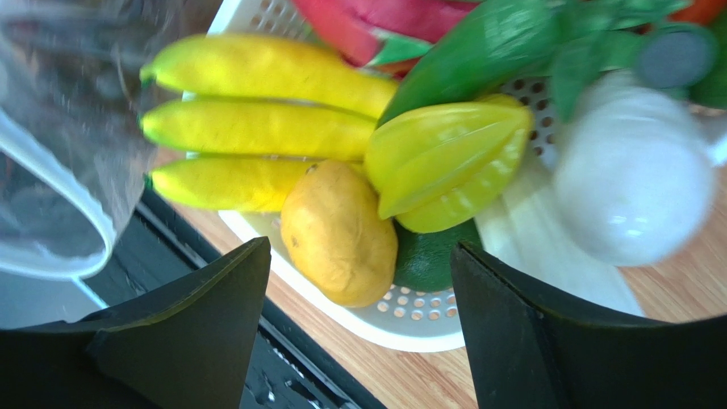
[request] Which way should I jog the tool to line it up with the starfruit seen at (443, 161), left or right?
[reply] right
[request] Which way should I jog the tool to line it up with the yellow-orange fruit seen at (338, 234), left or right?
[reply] left
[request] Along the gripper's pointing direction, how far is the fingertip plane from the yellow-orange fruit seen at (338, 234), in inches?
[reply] 1.1
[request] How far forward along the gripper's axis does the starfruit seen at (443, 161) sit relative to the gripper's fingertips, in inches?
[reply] 1.2
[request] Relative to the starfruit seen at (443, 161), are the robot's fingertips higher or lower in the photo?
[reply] lower
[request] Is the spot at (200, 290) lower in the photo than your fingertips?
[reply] yes
